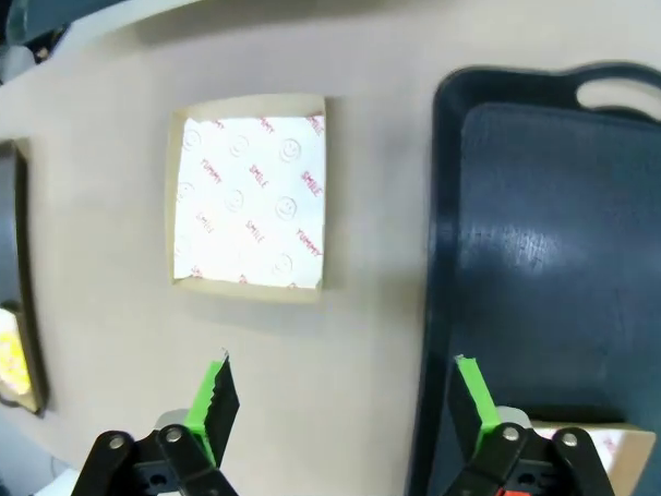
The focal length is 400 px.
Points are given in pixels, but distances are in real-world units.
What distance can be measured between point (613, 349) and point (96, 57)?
1.811 feet

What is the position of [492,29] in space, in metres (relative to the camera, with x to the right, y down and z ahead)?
(0.114, -0.157, 0.237)

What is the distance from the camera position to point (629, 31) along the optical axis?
0.664ft

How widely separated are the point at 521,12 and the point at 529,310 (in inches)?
8.49

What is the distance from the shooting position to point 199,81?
0.306 metres

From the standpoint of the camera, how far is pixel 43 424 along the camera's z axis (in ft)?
1.507

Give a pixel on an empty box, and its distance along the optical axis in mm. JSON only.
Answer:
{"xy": [250, 197], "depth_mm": 300}

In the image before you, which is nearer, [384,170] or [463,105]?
[463,105]

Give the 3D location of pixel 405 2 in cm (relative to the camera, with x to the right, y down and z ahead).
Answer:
(5.4, -18.3, 25.2)

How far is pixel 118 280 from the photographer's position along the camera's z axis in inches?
14.08

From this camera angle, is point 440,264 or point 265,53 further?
point 265,53

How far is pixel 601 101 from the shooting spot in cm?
21.8

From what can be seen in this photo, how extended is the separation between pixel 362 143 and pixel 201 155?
0.132 m

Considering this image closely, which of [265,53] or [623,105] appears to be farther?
[265,53]

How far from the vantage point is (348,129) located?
27.5 centimetres

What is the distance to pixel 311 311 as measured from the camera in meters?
0.300

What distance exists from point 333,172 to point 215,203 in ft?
0.329

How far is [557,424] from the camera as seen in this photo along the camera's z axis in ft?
0.779
